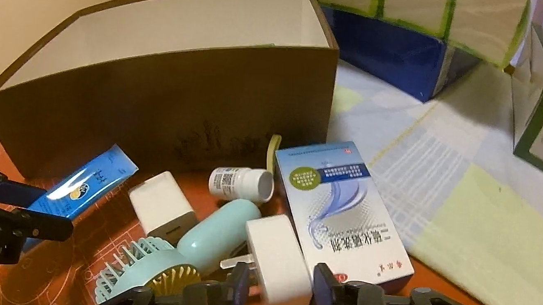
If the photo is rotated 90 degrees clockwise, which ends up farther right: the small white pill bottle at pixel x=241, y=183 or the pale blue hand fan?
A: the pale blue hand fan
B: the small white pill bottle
B
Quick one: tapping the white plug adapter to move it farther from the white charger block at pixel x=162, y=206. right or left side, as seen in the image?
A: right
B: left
B
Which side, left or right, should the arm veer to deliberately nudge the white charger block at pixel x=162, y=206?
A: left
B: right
A
